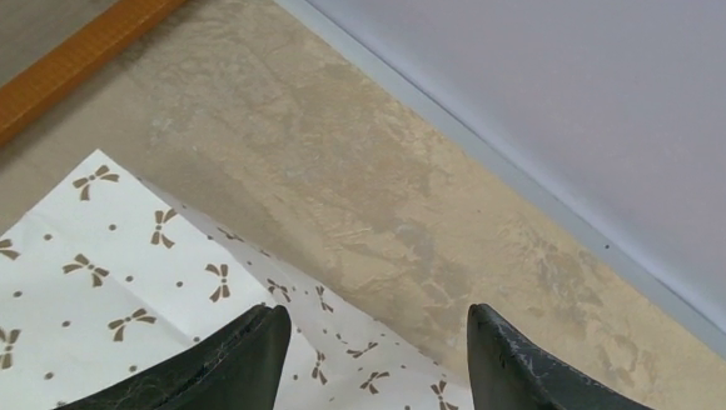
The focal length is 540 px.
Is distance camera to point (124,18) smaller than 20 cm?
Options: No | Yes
No
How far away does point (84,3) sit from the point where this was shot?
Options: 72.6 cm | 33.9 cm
33.9 cm
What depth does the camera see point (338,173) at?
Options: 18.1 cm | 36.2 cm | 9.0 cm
36.2 cm
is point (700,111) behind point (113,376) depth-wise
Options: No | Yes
Yes
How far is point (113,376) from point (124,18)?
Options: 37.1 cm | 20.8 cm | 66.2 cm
20.8 cm
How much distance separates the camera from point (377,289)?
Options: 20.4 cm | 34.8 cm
34.8 cm
